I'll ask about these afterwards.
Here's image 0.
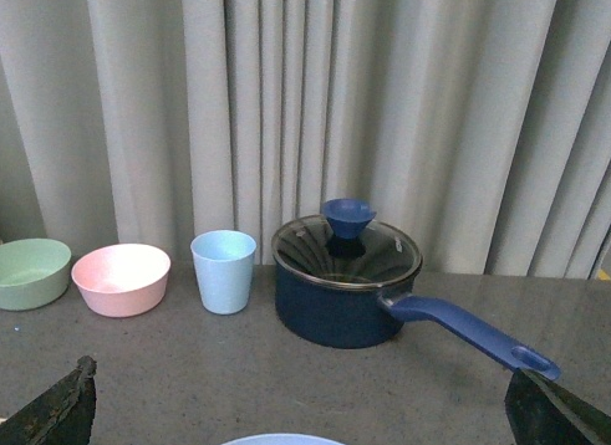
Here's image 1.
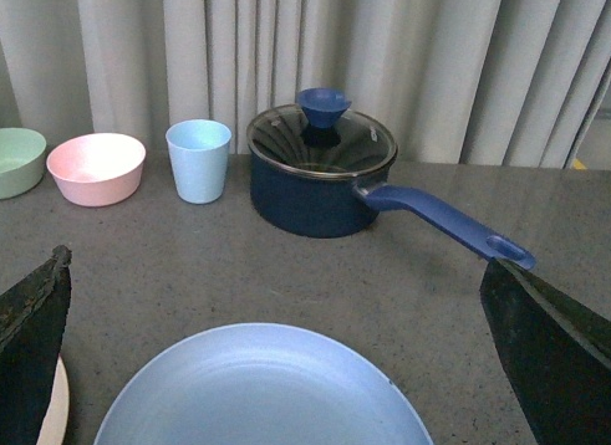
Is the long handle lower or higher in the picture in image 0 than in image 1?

Lower.

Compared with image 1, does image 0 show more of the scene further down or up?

Up.

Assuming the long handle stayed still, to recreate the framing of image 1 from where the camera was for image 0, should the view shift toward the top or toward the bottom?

Toward the bottom.

